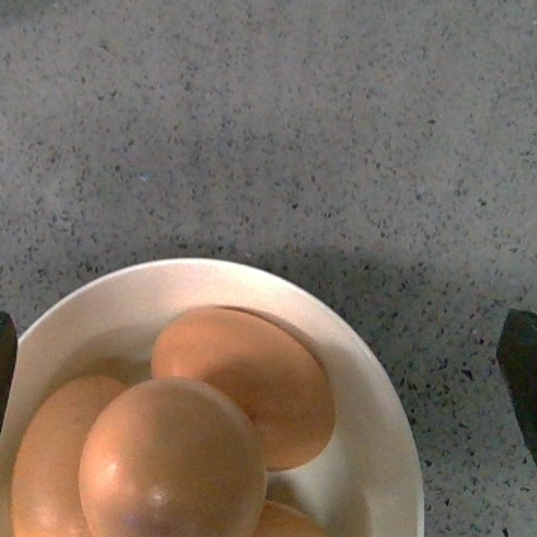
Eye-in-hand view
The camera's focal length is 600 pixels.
**Question:** Sweeping sideways from the photo's centre, which direction gets you to the edge without ever passing the white bowl at (376, 397), left or right?
**Answer:** Left

**Question:** Which vertical rule-of-thirds line is the topmost egg at (169, 465) nearer to: left or right?
**Answer:** Left

